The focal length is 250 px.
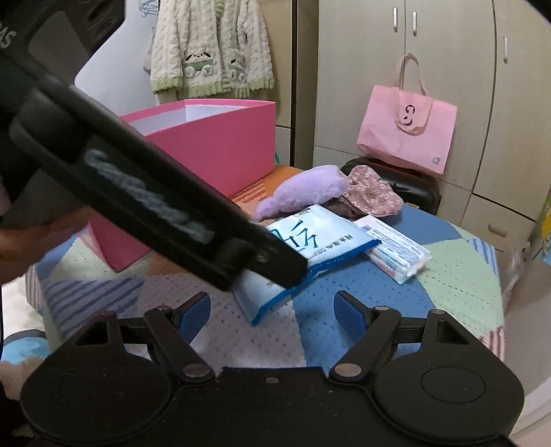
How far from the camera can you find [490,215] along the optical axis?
737 mm

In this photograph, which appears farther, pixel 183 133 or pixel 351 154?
pixel 351 154

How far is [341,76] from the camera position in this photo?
83.5 centimetres

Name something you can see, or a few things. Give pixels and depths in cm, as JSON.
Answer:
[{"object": "pink box", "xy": [214, 144], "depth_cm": 26.3}, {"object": "purple plush", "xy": [303, 191], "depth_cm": 25.3}]

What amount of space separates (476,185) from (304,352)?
38.81 inches

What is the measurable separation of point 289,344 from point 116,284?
0.158 meters

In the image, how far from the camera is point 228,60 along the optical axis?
0.890 m

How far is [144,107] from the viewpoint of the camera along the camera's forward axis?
1290mm

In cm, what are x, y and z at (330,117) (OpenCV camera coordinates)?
(24.2, -50.0, 95.6)

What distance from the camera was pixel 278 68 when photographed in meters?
1.040

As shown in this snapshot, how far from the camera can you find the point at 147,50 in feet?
3.594

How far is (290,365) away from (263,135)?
293 millimetres

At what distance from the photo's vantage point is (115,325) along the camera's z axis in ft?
0.245

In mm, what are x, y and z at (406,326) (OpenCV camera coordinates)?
(52, 34, 85)

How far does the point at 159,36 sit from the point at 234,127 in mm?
857

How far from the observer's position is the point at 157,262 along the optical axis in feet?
0.734

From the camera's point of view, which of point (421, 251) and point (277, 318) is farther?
point (421, 251)
